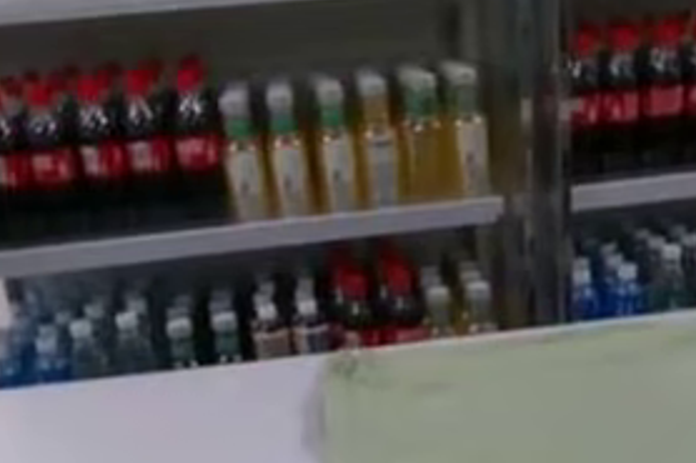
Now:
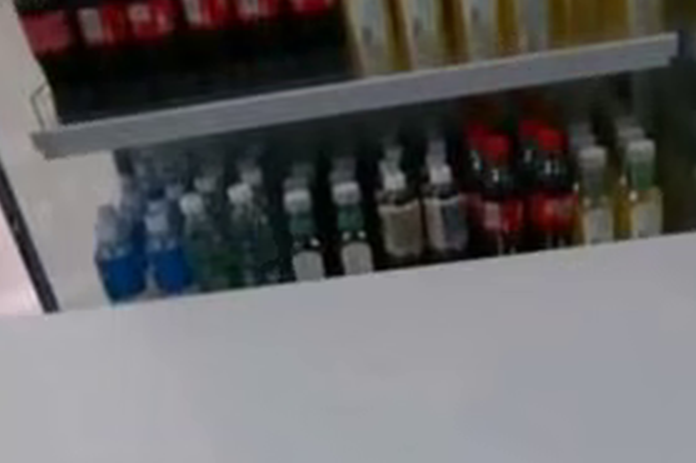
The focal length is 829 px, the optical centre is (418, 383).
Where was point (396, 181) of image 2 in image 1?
[269, 312]
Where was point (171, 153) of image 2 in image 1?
[61, 283]
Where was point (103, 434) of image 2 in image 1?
[30, 461]
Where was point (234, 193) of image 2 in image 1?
[120, 320]
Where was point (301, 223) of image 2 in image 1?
[182, 347]
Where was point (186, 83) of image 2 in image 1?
[81, 222]
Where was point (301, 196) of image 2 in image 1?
[183, 323]
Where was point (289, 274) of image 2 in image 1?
hidden
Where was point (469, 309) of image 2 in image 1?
[299, 382]
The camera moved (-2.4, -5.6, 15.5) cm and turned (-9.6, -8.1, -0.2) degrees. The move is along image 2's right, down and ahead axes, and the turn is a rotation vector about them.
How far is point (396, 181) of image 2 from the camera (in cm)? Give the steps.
Match in image 1: (269, 312)
Lens distortion: small
Corrected for the turn = (269, 312) rotated by (9.6, 8.1, 0.2) degrees = (386, 170)
Parallax in y = 170 − 181 = -11 px
Pixels from centre = 170 − 383 = -213 px
Depth = (focal length × move down − pixels from centre × move ahead) / parallax = (829 × (-5.6) − (-213) × 15.5) / (-11) = (-4642.4 − (-3301.5)) / (-11) = -1340.9 / (-11) = 121.9 cm
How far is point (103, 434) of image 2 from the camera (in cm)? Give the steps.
Match in image 1: (30, 461)
Lens distortion: small
Corrected for the turn = (30, 461) rotated by (9.6, 8.1, 0.2) degrees = (165, 320)
Parallax in y = 320 − 434 = -114 px
Pixels from centre = 320 − 383 = -63 px
Depth = (focal length × move down − pixels from centre × move ahead) / parallax = (829 × (-5.6) − (-63) × 15.5) / (-114) = (-4642.4 − (-976.5)) / (-114) = -3665.9 / (-114) = 32.2 cm
